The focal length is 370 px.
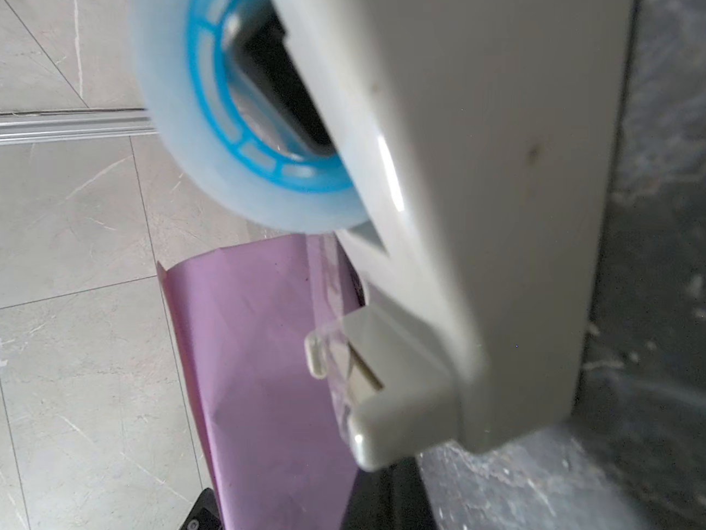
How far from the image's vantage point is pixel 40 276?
28.11 inches

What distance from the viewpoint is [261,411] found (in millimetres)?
152

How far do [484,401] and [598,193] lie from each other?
0.04m

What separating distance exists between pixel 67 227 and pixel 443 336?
85.6 centimetres

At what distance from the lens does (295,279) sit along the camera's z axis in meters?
0.16

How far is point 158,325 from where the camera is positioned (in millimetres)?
766

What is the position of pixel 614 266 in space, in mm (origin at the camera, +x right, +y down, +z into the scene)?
(45, 0, 58)

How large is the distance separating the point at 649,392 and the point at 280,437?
0.429 feet

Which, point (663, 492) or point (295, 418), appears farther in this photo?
point (295, 418)

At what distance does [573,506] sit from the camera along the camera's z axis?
0.262ft

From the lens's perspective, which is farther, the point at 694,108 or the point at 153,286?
the point at 153,286

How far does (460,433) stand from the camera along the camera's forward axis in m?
0.07

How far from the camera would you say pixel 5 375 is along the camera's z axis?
69.6cm

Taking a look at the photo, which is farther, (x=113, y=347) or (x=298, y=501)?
(x=113, y=347)

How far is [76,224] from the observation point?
0.73m

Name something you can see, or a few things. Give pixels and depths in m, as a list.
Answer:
- blue-cored roll [197,103]: 0.050 m

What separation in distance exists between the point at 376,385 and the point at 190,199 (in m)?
0.81

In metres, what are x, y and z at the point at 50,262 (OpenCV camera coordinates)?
(-0.534, -0.008, 0.718)
